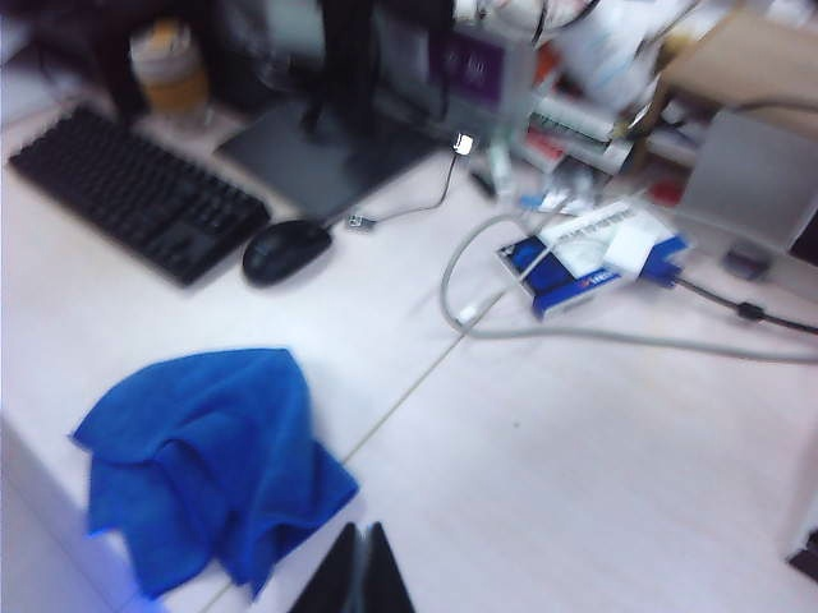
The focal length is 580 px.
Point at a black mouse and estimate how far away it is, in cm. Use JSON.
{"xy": [285, 245], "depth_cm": 64.4}
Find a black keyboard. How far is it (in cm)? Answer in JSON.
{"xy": [166, 207], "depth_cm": 68.4}
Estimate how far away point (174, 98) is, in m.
0.775
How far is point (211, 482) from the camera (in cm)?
47.5
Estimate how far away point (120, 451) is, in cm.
50.8
